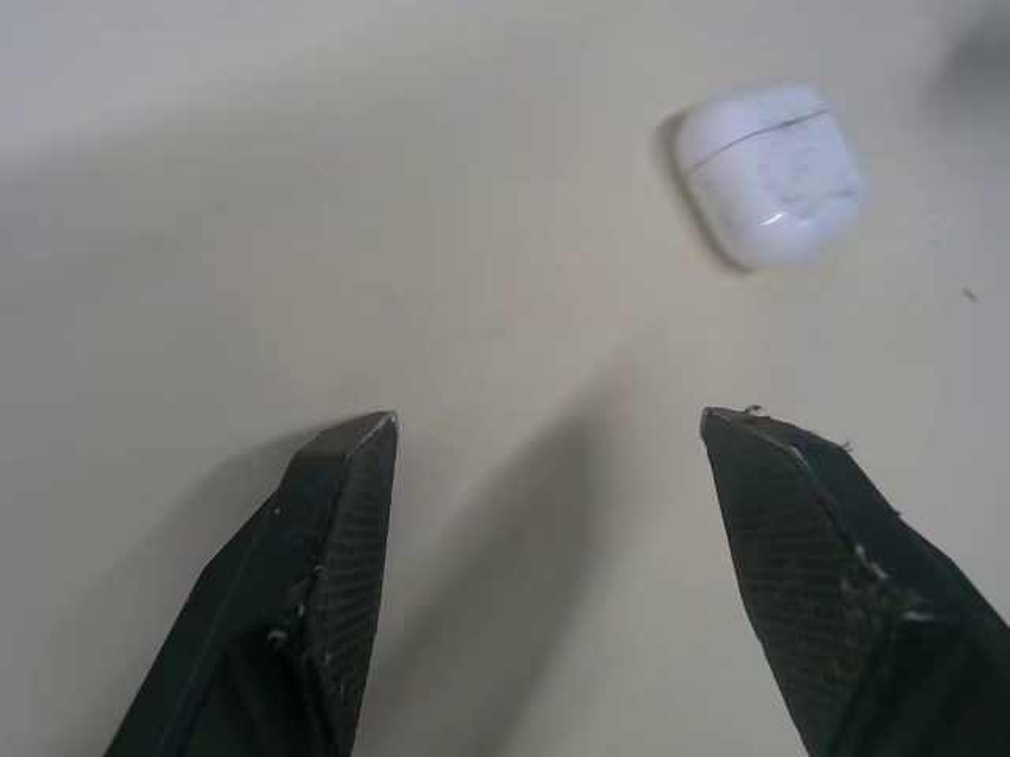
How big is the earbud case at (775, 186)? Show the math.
Real size ≈ 4.5 cm
Edge pixels: (732, 93), (808, 254)
Apparent size = √((808 − 732)² + (254 − 93)²) = 178 px
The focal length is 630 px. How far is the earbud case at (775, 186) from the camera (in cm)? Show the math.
Distance from the camera = focal length × real size / apparent size = 630 × 4.5 / 178 = 15.9 cm
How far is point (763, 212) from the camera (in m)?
0.148
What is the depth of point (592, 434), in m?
0.120
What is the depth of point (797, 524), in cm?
7.1
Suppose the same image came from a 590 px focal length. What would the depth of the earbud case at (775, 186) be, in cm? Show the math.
Distance from the camera = focal length × real size / apparent size = 590 × 4.5 / 178 = 14.9 cm
